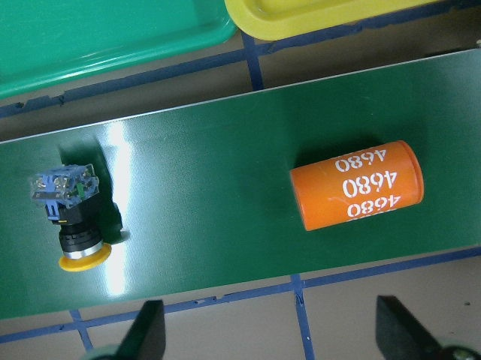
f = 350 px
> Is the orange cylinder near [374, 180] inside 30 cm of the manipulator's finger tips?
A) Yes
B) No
A
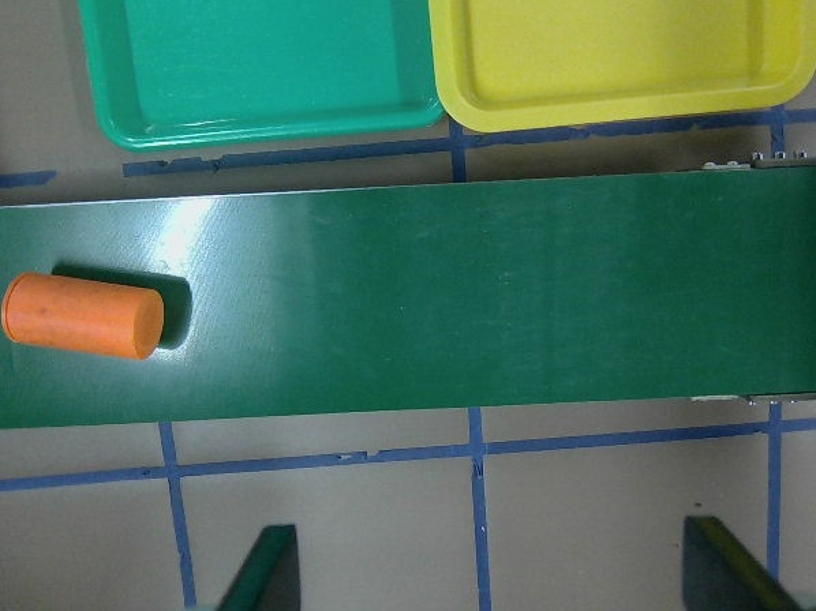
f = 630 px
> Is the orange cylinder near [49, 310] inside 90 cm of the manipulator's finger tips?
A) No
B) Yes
B
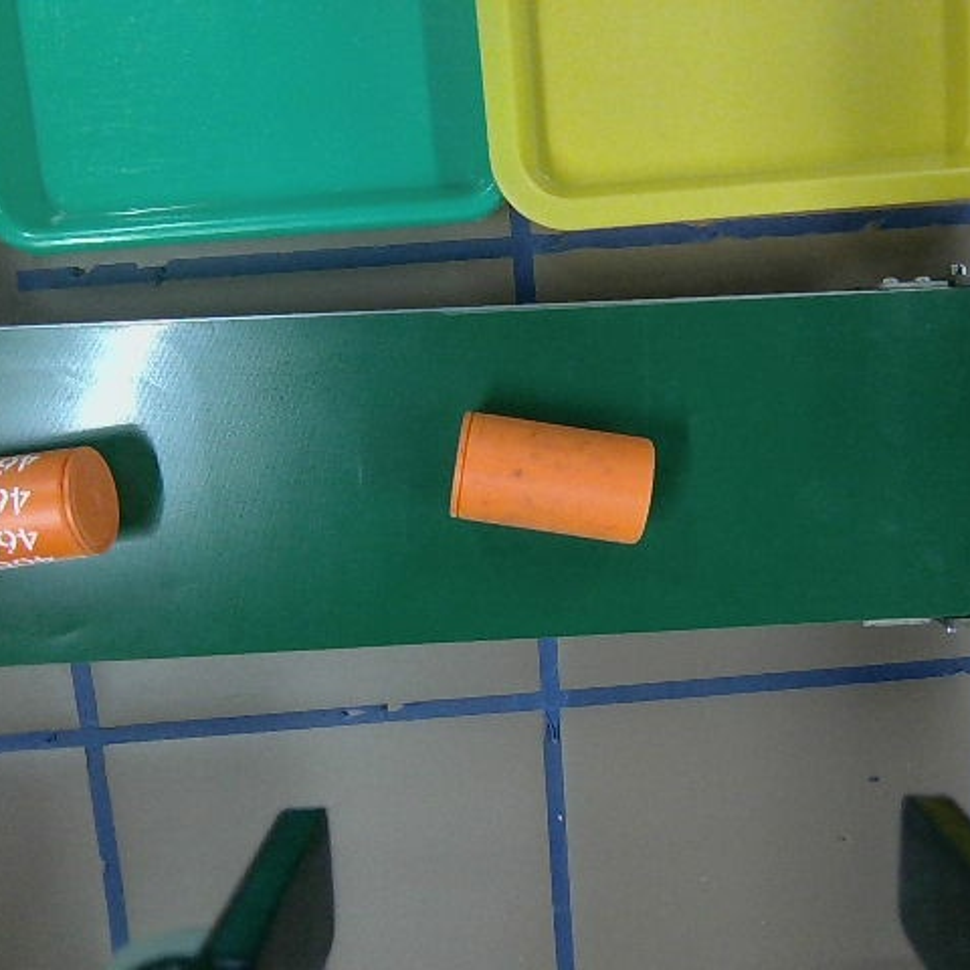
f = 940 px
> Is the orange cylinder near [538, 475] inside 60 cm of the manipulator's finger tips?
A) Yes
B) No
A
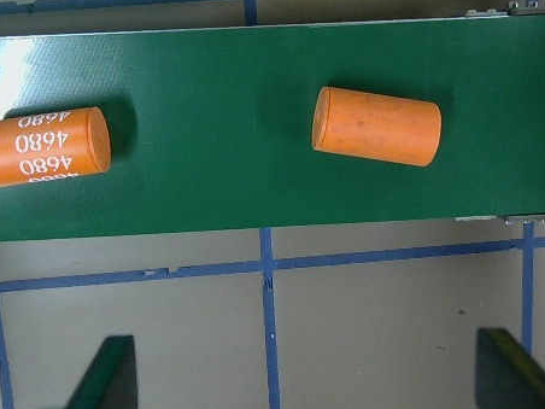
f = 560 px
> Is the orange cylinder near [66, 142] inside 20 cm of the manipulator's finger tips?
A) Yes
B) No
B
